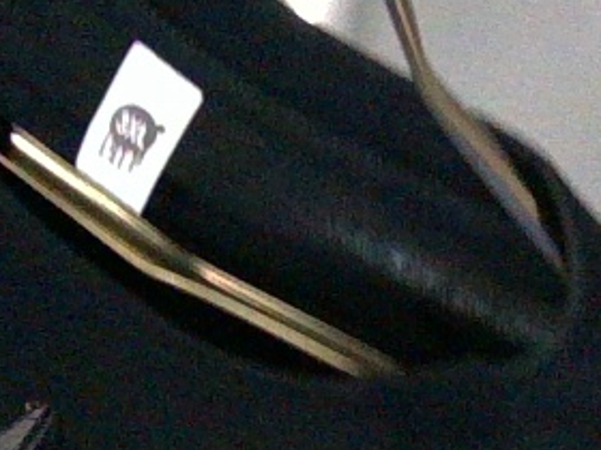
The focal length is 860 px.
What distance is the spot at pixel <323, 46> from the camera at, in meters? Its depth is about 0.160 m.
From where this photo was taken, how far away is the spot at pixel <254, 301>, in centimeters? I'd say 18.6 cm.
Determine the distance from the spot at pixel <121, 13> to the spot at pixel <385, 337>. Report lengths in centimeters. Best guess: 8.4 cm.
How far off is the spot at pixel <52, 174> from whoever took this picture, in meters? Somewhere near 0.193 m.
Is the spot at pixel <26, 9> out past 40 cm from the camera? No.
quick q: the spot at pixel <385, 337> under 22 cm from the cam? Yes.
